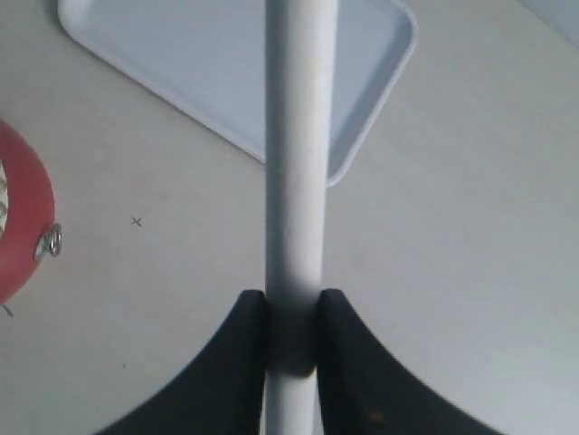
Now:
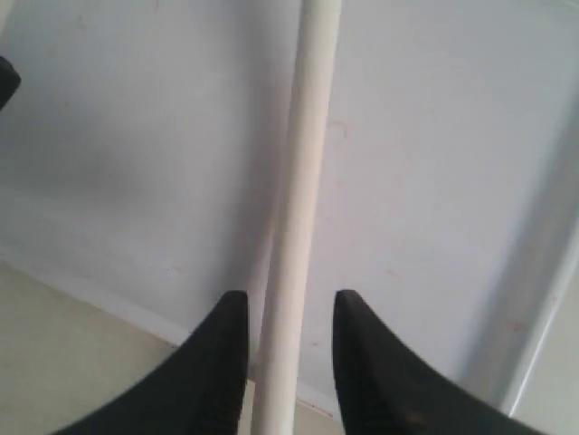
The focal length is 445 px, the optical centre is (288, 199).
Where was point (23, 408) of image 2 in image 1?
[113, 153]
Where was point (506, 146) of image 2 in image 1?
[363, 69]
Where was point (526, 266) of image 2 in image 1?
[366, 125]
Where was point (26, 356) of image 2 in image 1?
[118, 128]
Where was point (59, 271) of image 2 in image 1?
[141, 88]
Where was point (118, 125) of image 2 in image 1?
[179, 24]
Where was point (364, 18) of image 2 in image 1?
out of view
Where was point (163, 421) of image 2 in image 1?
on the gripper
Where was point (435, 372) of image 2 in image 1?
on the gripper
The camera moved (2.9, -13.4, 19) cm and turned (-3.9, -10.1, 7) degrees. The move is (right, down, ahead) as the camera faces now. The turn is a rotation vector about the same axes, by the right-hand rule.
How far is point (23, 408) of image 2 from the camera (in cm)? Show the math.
Same point in image 1: (113, 153)
Lens distortion: small
Without the rotation = (113, 153) rotated by (3.9, 10.1, -7) degrees = (192, 141)
Shift in y = 141 - 408 = -267 px
Pixels from centre = 141 - 199 = -58 px
Depth = (focal length × move down - pixels from centre × move ahead) / shift = (445 × (-13.4) - (-58) × 19) / (-267) = (-5963 - (-1102)) / (-267) = -4861 / (-267) = 18.2 cm
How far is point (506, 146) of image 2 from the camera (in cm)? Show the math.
Same point in image 1: (363, 69)
Lens distortion: small
Without the rotation = (363, 69) rotated by (3.9, 10.1, -7) degrees = (430, 15)
Shift in y = 15 - 146 = -131 px
Pixels from centre = 15 - 199 = -184 px
Depth = (focal length × move down - pixels from centre × move ahead) / shift = (445 × (-13.4) - (-184) × 19) / (-131) = (-5963 - (-3496)) / (-131) = -2467 / (-131) = 18.8 cm
